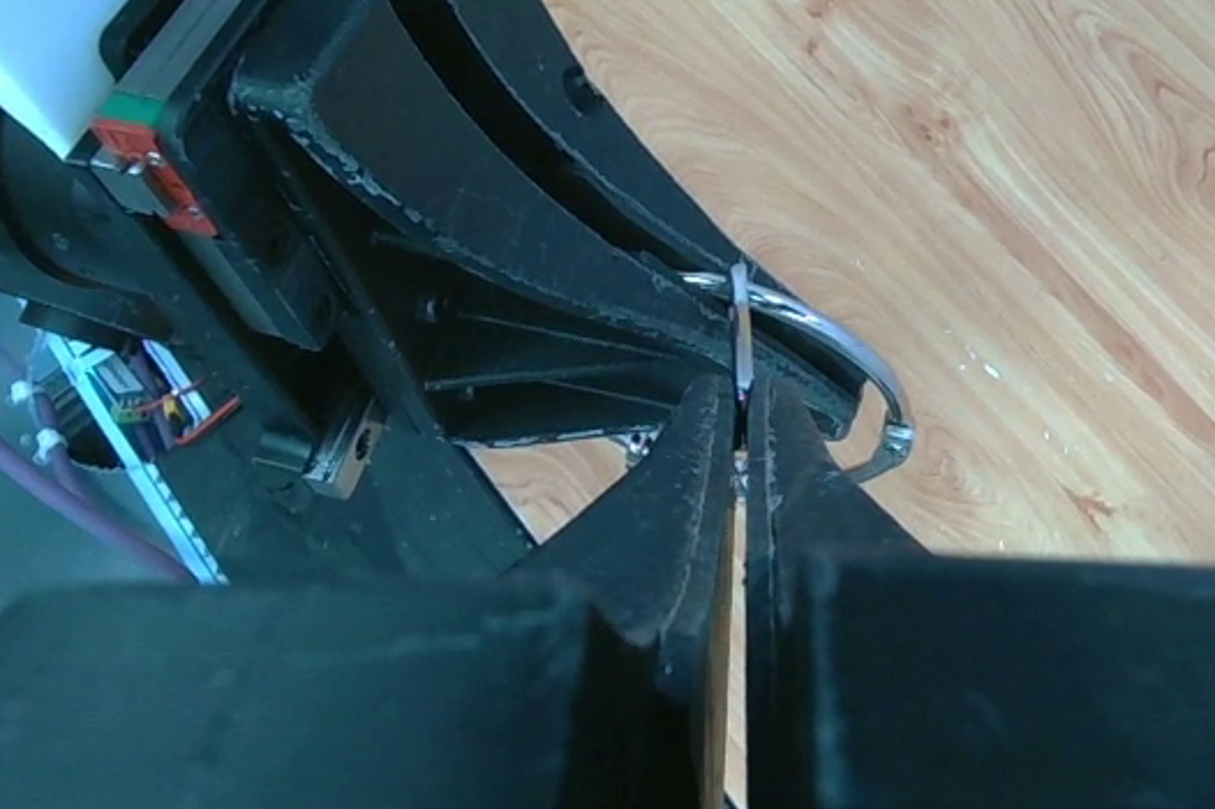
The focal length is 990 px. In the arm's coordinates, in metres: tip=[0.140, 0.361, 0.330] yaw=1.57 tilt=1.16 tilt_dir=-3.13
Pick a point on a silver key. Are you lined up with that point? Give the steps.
Silver key: pixel (742, 338)
Spot straight below the gripper: (755, 515)
Error right in the picture ~ 0.006 m
Error up in the picture ~ 0.013 m
Picture right, in the arm's axes = (cos(yaw), sin(yaw)) = (cos(1.57), sin(1.57)) = (0.001, 1.000)
Picture up, in the arm's axes = (-sin(yaw), cos(yaw)) = (-1.000, 0.001)
Move = error right * picture right + error up * picture up = 0.006 * (0.001, 1.000) + 0.013 * (-1.000, 0.001) = (-0.013, 0.006) m
New position = tip + move = (0.140, 0.361) + (-0.013, 0.006) = (0.127, 0.367) m
Distance to move = sqrt((-0.013)**2 + 0.006**2) = 0.014 m
Lined up (within 0.02 m)? 0.014 < 0.02, so yes
